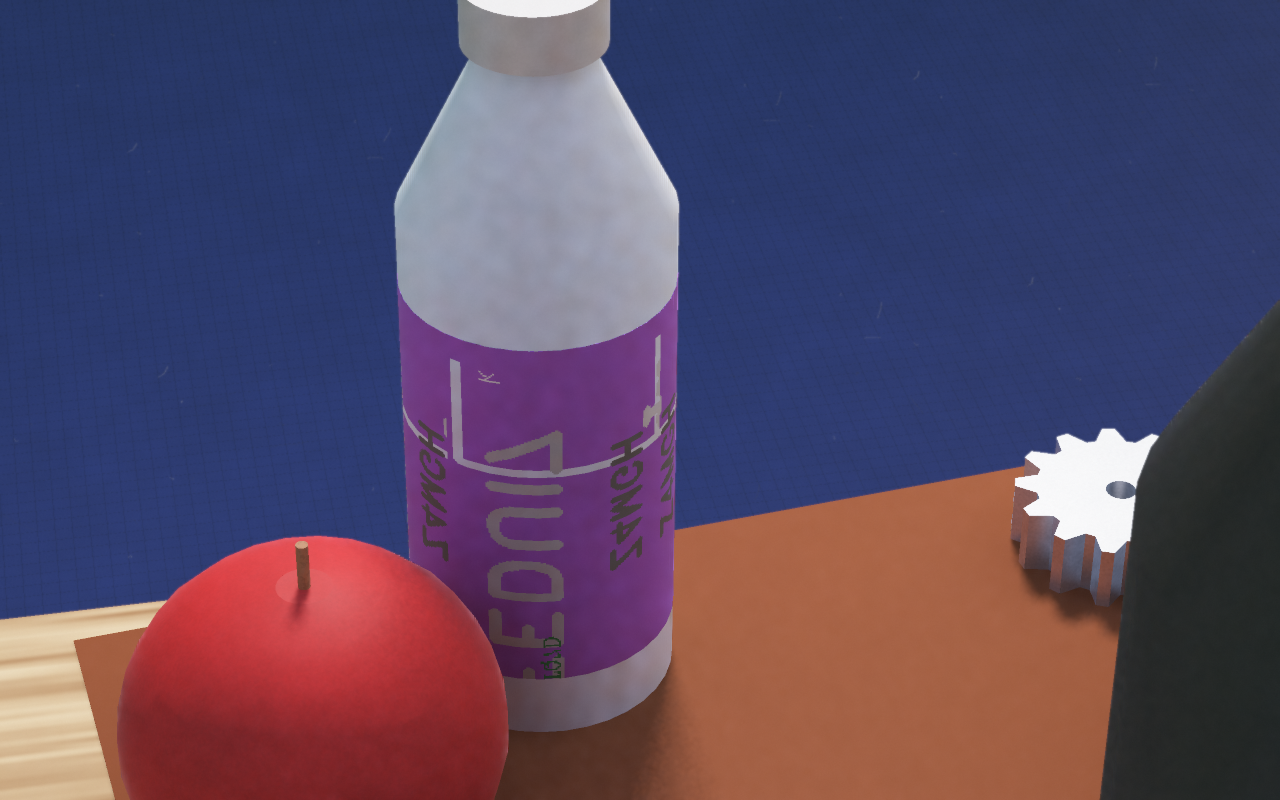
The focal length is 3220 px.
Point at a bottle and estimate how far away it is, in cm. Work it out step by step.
Pixel: (543, 363)
Endpoints: (401, 366), (676, 366)
Span in the image = 676 - 401 = 275 px
Real span ≈ 5.7 cm
Distance = focal length * real span / span in the image = 3220 * 5.7 / 275 = 66.7 cm
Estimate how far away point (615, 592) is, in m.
0.69
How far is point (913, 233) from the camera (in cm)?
231.9
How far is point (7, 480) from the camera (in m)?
2.06
